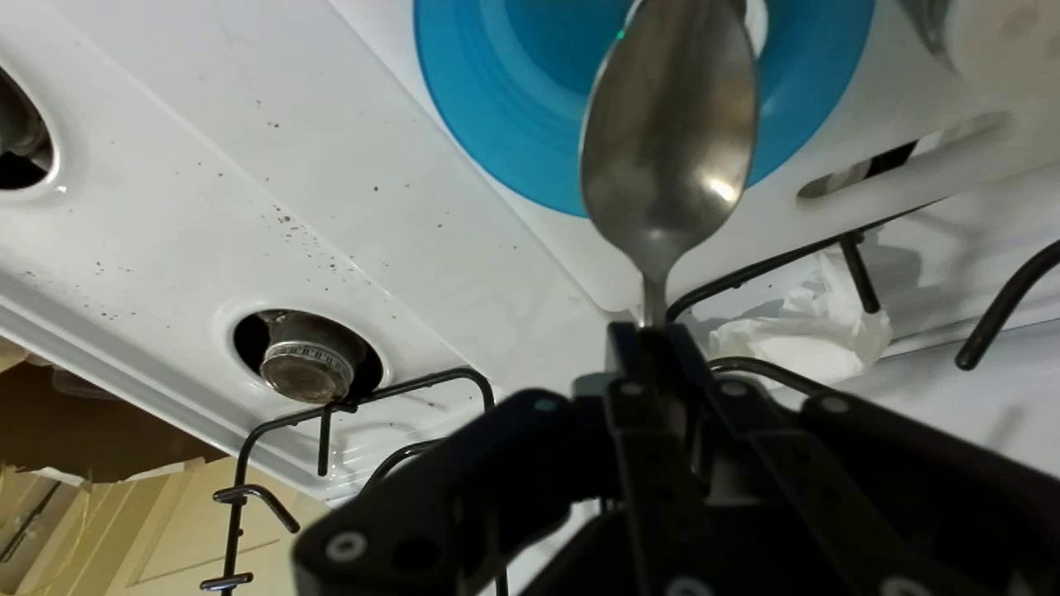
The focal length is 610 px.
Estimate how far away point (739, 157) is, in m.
0.153
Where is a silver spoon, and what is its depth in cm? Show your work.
Location: (672, 118)
Edge pixels: (581, 138), (745, 176)
Size in the image = sqrt((745 - 581)**2 + (176 - 138)**2) = 168 px
True size ~ 4.3 cm
Distance from the camera = focal length * true size / size in the image = 610 * 4.3 / 168 = 15.6 cm
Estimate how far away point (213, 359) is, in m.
0.436
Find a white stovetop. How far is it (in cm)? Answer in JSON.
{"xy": [237, 122], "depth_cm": 26.0}
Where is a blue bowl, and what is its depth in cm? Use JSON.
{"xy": [513, 52], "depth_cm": 21.1}
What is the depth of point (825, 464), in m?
0.096
